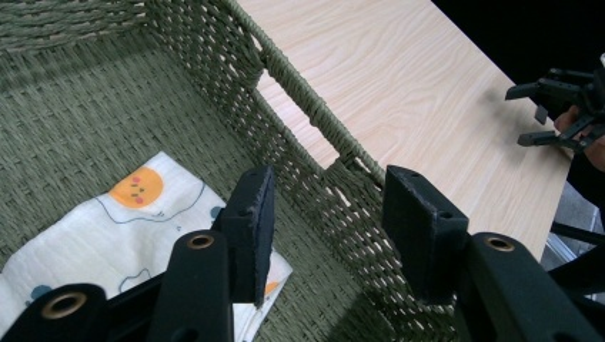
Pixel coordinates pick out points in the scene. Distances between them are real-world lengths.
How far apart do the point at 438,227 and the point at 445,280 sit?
0.047ft

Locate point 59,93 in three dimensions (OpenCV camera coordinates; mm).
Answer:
(-193, -62, 244)

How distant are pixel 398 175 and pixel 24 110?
27.7 cm

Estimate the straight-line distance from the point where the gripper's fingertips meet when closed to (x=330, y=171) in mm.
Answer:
101

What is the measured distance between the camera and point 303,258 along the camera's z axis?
0.261 meters

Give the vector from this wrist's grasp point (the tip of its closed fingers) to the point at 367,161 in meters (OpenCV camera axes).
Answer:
(0.029, -0.012, 0.072)

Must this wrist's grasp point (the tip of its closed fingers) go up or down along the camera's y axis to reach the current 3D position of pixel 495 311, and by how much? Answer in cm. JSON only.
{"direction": "down", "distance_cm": 1.8}

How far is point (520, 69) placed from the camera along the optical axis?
66.4 cm

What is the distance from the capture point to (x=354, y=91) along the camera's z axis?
0.384 meters

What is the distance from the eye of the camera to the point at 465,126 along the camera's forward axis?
1.459 feet

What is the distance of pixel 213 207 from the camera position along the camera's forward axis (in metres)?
0.240

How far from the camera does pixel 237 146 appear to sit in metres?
0.282

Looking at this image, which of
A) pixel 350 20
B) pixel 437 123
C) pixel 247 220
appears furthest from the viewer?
pixel 350 20

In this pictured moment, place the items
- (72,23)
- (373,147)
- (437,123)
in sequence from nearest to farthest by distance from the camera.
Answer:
(72,23) → (373,147) → (437,123)

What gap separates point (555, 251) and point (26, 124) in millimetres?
1748

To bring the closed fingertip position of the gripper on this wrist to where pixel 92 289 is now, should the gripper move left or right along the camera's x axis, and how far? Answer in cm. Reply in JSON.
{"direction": "left", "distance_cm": 4.9}

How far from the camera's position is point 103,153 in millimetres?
237

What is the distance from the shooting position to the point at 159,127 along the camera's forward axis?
26.3 centimetres

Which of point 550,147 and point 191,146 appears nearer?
point 191,146

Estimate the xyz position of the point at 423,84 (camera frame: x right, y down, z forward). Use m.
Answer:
(0.178, -0.125, 0.448)

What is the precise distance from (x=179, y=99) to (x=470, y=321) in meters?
0.279

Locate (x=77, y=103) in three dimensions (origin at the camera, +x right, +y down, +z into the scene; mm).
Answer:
(-179, -54, 246)

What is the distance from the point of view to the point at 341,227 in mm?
241

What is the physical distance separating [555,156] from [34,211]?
67.3 centimetres

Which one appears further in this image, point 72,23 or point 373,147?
point 373,147

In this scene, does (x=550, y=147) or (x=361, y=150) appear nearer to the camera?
(x=361, y=150)

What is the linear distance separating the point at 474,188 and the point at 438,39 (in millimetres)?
285
